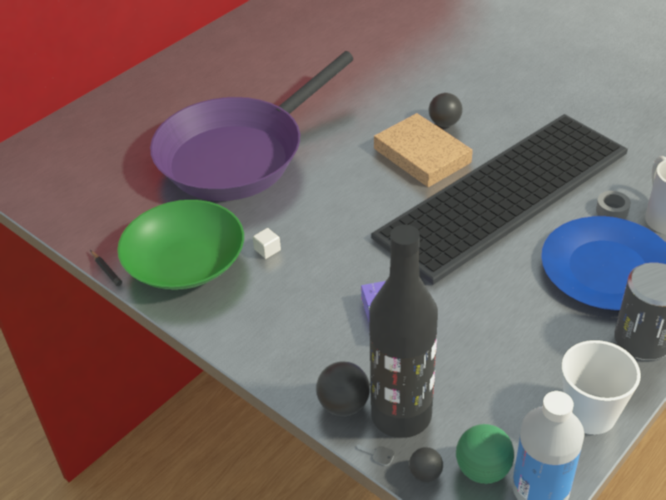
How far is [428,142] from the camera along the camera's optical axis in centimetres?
152.0

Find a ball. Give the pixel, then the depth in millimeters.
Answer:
(343, 388), 1130 millimeters

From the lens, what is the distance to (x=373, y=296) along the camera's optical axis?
1280 millimetres

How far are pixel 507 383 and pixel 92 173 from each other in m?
0.757

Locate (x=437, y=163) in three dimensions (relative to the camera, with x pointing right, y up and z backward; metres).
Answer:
(0.163, 0.135, -1.480)

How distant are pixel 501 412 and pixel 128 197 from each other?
26.85 inches

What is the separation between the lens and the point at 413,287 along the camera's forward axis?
3.283 feet

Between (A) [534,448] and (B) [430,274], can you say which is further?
(B) [430,274]

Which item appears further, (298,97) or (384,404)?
(298,97)

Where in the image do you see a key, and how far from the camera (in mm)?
[379,454], 1128 mm

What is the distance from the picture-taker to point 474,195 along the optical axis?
143.8cm

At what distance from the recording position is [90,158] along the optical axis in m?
1.567

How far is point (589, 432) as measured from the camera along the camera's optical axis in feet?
3.736

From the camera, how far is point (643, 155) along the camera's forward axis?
4.981 ft

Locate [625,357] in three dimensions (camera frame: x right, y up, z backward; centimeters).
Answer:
(34.6, -12.7, -112.2)

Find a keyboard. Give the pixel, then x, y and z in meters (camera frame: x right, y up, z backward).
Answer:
[503, 194], at (0.258, 0.084, -1.437)

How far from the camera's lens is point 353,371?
114.3 centimetres

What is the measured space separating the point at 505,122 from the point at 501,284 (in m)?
0.380

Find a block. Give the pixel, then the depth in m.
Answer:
(266, 243), 1.363 m

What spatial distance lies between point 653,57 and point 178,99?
0.861m

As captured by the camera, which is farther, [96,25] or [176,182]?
[96,25]
